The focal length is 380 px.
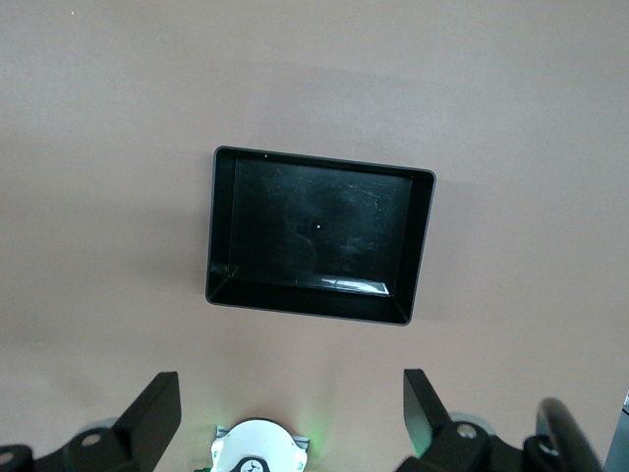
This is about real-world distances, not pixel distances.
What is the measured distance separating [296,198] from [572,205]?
0.470 m

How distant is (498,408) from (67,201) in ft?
2.900

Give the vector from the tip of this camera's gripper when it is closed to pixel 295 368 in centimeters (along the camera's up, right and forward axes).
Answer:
(-18.8, -3.0, 55.6)

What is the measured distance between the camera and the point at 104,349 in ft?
2.367

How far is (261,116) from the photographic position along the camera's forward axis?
628 mm

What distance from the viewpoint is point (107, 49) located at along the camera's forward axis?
0.612 meters

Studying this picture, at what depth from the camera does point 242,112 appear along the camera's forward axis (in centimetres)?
62.7

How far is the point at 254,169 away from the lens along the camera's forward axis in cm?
64.4

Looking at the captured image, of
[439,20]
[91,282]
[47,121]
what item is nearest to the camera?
[439,20]

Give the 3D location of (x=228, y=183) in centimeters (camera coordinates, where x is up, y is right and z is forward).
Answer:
(8.8, -14.3, 61.6)

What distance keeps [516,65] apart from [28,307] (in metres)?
0.955

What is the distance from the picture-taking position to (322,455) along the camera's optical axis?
0.758 meters

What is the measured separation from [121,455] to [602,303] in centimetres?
80.9

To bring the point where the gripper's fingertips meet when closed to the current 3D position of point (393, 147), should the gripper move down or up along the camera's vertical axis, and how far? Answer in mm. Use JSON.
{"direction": "up", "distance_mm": 209}

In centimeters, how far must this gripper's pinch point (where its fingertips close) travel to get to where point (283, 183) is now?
51.0

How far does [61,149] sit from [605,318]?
1.005 metres

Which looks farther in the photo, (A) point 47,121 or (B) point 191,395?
(B) point 191,395

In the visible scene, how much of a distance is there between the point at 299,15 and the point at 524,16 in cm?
34.9

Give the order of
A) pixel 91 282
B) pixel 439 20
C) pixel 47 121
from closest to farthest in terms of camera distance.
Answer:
pixel 439 20
pixel 47 121
pixel 91 282

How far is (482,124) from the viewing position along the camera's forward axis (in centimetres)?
61.9

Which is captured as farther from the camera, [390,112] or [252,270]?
[252,270]

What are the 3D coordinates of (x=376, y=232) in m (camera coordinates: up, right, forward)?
(0.009, 0.104, 0.662)

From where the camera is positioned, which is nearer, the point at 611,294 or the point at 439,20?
the point at 439,20

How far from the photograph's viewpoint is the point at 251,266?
680 millimetres

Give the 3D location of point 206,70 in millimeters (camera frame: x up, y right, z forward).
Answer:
(272, -179, 614)

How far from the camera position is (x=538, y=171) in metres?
0.631

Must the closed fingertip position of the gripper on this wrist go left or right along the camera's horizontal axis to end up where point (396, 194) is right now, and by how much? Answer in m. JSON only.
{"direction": "right", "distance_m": 0.146}
